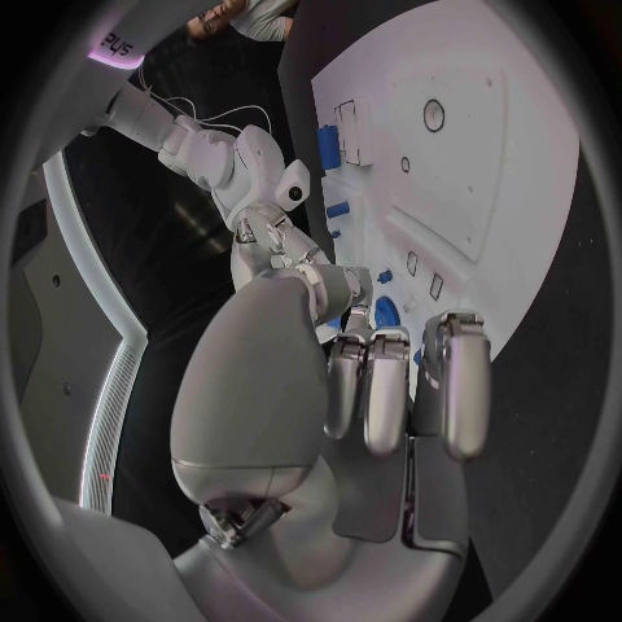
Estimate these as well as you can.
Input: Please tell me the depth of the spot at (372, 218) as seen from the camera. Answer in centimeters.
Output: 23.0 centimeters.
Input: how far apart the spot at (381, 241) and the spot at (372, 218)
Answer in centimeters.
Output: 3.1 centimeters.
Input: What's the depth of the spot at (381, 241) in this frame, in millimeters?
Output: 227 millimeters.
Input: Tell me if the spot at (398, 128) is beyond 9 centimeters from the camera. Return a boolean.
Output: True
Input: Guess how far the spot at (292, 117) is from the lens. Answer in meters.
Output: 0.402 meters.
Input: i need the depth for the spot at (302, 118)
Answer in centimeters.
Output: 34.1 centimeters.
